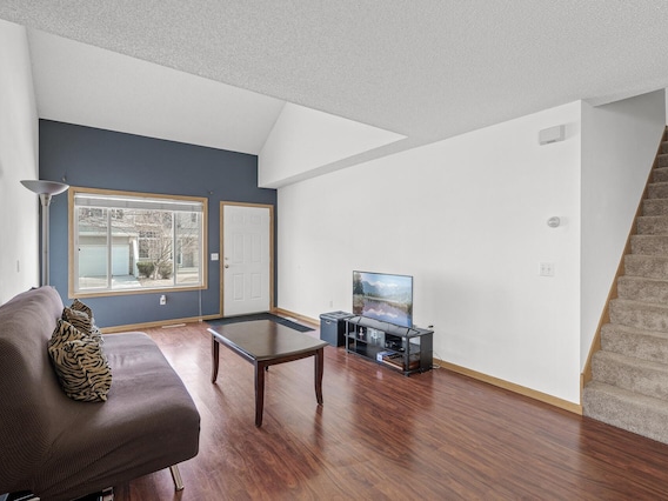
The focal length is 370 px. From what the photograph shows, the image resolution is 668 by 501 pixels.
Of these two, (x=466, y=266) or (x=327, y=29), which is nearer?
(x=327, y=29)

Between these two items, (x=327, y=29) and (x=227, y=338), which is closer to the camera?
(x=327, y=29)

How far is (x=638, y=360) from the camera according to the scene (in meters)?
2.82

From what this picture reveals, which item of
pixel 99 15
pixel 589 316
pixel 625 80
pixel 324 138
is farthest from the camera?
pixel 324 138

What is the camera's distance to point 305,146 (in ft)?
17.7

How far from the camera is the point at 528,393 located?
3.10m

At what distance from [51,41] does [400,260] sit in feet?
15.4

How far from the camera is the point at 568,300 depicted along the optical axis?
9.43 feet

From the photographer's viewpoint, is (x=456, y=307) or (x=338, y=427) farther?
(x=456, y=307)

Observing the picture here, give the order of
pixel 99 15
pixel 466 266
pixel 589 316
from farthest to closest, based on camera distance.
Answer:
pixel 466 266 > pixel 589 316 > pixel 99 15

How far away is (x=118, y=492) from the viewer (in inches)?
76.7

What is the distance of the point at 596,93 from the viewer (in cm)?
269

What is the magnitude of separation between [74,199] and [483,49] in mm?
5436

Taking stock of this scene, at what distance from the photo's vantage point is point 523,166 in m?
3.17

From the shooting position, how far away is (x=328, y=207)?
5597 millimetres

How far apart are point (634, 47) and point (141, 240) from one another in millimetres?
6143

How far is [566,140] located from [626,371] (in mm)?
1847

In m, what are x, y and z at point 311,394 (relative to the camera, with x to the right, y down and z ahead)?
(-0.20, 1.25, 3.17)

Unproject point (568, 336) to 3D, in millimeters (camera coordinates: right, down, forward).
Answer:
(1871, 689, 2872)

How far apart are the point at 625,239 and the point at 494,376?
178 centimetres

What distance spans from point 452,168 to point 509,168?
61 centimetres

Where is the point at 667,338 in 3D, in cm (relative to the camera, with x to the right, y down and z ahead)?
(257, 68, 276)

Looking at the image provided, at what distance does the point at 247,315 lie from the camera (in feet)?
21.5
